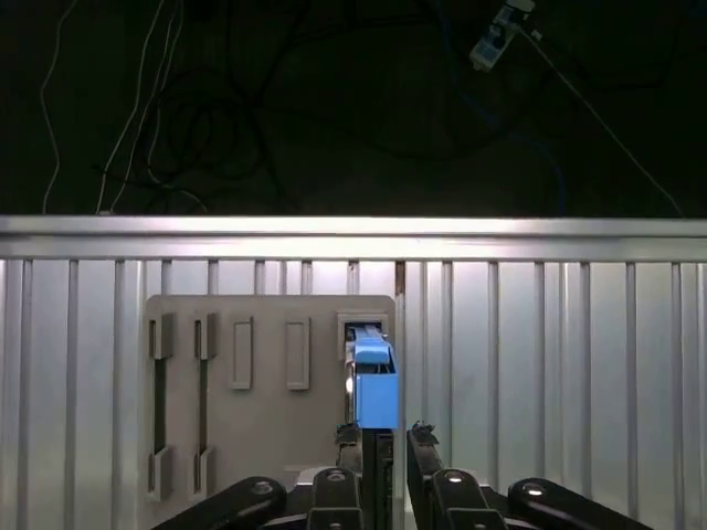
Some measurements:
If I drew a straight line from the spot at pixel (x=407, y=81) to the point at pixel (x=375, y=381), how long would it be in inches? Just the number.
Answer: 44.5
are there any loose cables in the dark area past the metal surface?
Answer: yes, several loose cables are lying around back there.
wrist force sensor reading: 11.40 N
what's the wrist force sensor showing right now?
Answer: the wrist force sensor is showing 11.40 N.
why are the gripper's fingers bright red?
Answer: they aren't red, the gripper's fingers are black.
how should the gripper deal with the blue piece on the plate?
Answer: line the fingers up on both sides of it, close gently, and pull it straight without twisting.
